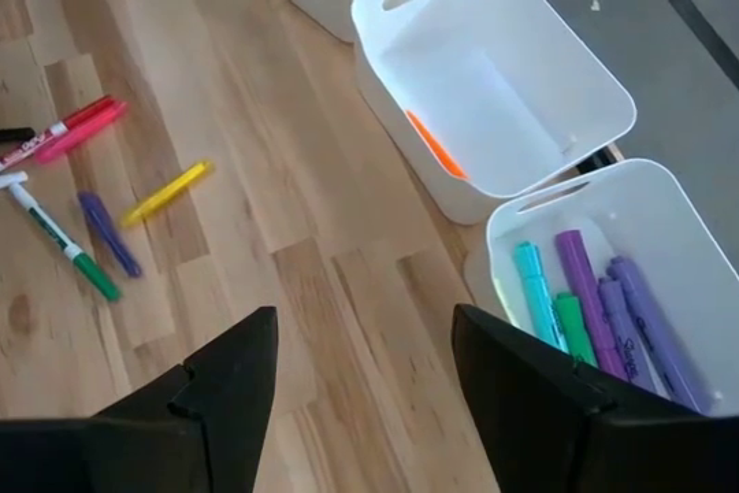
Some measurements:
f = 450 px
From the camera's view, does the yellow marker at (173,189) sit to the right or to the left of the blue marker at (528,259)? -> left
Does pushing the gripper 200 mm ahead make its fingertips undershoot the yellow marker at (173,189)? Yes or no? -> Yes.
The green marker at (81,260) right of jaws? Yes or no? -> No.
